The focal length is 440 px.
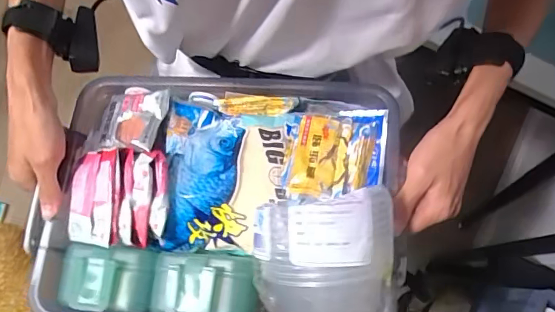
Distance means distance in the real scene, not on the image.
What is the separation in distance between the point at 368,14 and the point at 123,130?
0.285 meters

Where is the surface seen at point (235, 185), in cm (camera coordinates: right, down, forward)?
(-4.3, 3.0, 45.6)

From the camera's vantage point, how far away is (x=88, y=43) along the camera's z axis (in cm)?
50.3

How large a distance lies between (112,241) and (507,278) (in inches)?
37.20

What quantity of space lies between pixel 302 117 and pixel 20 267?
3.694ft

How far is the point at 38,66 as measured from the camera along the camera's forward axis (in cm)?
46.2

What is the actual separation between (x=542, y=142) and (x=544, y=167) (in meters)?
0.513

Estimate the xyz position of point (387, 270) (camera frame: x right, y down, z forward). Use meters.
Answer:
(0.095, 0.099, 0.374)

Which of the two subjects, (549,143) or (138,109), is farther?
(549,143)

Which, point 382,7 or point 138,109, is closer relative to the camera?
point 382,7

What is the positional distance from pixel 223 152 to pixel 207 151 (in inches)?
0.68

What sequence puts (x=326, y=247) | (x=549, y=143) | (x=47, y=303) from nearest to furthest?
(x=326, y=247)
(x=47, y=303)
(x=549, y=143)

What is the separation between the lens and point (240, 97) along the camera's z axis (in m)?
0.497

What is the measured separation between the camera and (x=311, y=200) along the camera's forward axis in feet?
1.478

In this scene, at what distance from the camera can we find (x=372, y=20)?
1.209 ft

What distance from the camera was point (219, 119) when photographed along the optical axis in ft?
1.628

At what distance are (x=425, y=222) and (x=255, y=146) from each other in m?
0.189

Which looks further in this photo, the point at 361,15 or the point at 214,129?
the point at 214,129

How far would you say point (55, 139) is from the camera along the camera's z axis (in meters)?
0.457

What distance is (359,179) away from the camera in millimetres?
454

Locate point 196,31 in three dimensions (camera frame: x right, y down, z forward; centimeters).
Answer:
(-7.5, -11.6, 41.7)

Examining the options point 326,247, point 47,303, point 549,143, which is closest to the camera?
point 326,247

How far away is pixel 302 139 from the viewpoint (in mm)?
463
